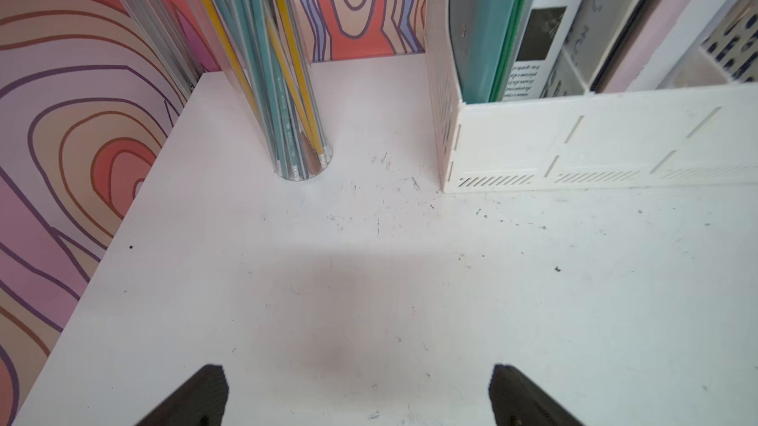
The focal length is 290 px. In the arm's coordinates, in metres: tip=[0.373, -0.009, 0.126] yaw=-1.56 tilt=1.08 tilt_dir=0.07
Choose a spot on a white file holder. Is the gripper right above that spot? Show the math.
White file holder: pixel (565, 146)
Where the gripper would land: (376, 407)
Offset right in the image ≈ 0.153 m
Offset up in the image ≈ 0.150 m
Image right, in the arm's axes = (cos(yaw), sin(yaw)) = (cos(-1.56), sin(-1.56)) = (0.011, -1.000)
Image up, in the arm's axes = (-sin(yaw), cos(yaw)) = (1.000, 0.011)
Move = offset right × image right + offset up × image up = 0.153 × (0.011, -1.000) + 0.150 × (1.000, 0.011) = (0.152, -0.151) m
Target = tip + move = (0.373, -0.009) + (0.152, -0.151) = (0.525, -0.160) m
Length of the move = √(0.152² + (-0.151)²) = 0.214 m
Lined up (within 0.02 m)? 0.214 ≥ 0.02, so no
